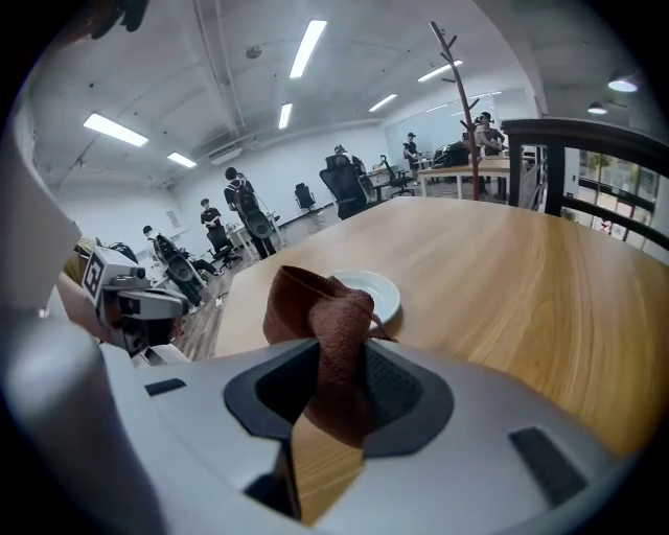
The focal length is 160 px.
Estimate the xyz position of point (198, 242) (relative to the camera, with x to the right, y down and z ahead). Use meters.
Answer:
(-4.517, -0.642, 4.076)

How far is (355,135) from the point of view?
4796 mm

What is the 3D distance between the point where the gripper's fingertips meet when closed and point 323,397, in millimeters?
42

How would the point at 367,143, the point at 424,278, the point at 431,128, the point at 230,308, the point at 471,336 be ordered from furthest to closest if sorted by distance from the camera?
the point at 367,143 → the point at 431,128 → the point at 230,308 → the point at 424,278 → the point at 471,336

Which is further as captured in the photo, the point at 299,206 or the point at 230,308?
the point at 299,206

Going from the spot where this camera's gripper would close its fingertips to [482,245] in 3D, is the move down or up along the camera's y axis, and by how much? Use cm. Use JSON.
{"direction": "up", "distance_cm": 8.7}

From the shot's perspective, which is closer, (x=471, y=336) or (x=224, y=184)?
(x=471, y=336)

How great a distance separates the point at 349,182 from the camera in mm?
1761

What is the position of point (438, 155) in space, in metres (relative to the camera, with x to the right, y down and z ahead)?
(1.105, -1.189, 1.364)

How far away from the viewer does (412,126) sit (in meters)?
4.01

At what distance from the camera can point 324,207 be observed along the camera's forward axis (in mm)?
5447

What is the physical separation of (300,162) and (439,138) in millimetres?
4475

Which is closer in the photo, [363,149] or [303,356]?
[303,356]

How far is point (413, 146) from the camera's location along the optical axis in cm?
419.7

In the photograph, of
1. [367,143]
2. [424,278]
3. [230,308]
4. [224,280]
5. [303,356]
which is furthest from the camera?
[367,143]

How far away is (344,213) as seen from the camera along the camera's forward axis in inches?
65.76

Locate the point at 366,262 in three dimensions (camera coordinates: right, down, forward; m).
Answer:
(0.057, 0.000, 0.318)

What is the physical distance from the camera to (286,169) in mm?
4553

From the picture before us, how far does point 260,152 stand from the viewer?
400.5 cm

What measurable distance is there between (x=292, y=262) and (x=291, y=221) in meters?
5.15

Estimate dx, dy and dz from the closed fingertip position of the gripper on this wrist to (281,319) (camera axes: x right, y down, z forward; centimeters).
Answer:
(-3.7, -0.9, 0.8)

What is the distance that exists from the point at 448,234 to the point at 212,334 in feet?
7.61

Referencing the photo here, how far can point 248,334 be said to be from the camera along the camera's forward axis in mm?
238

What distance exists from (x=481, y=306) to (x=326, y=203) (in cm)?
580.8

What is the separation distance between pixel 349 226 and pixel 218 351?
508 millimetres

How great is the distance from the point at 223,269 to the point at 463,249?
4.66 m

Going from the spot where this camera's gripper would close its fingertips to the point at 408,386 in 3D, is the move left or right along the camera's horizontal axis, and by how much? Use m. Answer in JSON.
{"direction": "right", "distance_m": 0.039}
